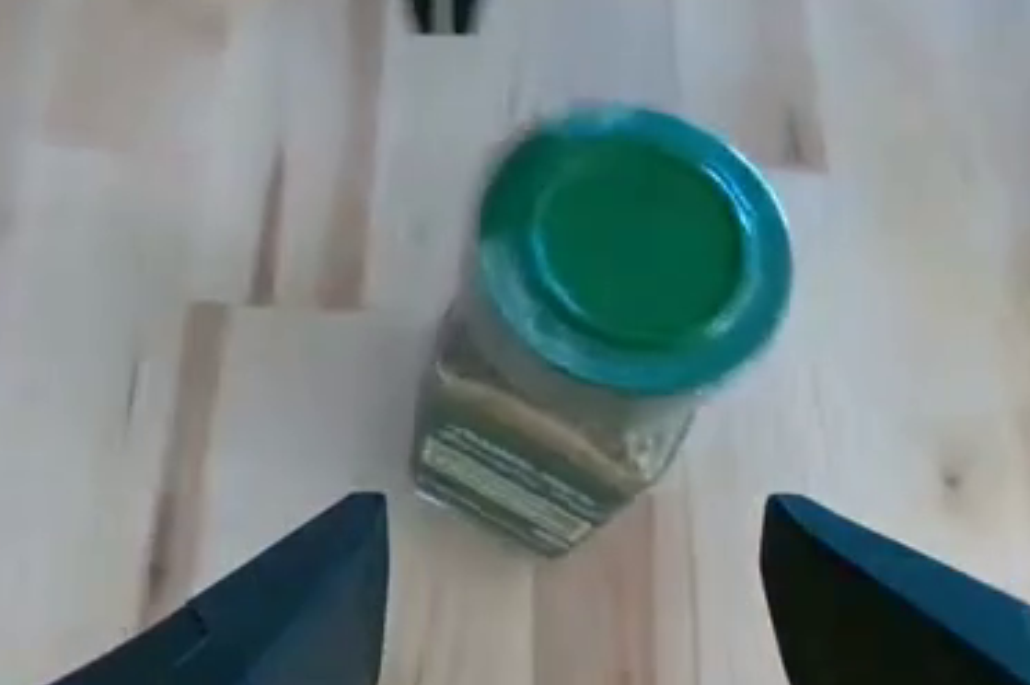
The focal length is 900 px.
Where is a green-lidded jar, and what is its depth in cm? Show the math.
Position in the image: (619, 305)
Endpoints: (466, 265), (714, 386)
Span in pixels = sqrt((714 - 466)**2 + (386 - 265)**2) = 276 px
Actual span ~ 3.6 cm
Distance from the camera = focal length * actual span / span in pixels = 900 * 3.6 / 276 = 11.7 cm
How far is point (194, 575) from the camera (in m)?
0.199
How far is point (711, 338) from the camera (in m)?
0.115
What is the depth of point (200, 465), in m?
0.208
